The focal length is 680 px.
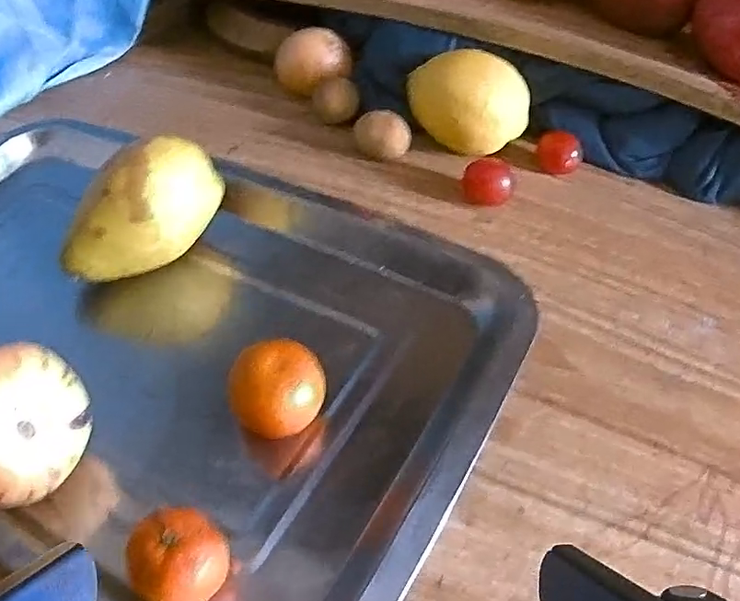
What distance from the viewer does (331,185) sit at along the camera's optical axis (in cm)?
33.5

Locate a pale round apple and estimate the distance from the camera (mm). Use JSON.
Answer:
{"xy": [17, 424], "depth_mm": 184}

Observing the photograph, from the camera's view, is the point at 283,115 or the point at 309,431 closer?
the point at 309,431

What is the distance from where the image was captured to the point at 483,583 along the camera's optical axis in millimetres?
195

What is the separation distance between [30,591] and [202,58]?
0.407 m

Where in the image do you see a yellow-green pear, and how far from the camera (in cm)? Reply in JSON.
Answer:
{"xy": [146, 210], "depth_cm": 25.4}

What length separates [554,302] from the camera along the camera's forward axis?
0.284m

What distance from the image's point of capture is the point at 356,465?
8.71 inches

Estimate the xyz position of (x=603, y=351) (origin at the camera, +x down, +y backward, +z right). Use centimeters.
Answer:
(1.8, -26.6, 9.4)

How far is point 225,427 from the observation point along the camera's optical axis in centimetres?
22.9

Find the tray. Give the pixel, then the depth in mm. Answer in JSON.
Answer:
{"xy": [457, 341], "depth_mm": 263}

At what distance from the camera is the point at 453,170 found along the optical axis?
1.152 feet

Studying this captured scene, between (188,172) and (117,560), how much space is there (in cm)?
14.8

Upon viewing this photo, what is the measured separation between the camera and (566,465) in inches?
8.94

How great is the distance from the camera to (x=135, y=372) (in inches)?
9.62

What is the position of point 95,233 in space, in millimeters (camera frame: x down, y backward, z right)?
(-28, -255, -106)

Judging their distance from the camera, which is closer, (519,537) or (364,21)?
(519,537)

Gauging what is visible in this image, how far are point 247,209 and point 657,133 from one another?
22.0 centimetres

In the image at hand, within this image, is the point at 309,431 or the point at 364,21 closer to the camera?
the point at 309,431

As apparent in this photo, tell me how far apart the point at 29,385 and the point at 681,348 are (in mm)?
247

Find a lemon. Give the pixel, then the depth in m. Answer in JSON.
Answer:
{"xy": [468, 102], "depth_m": 0.330}
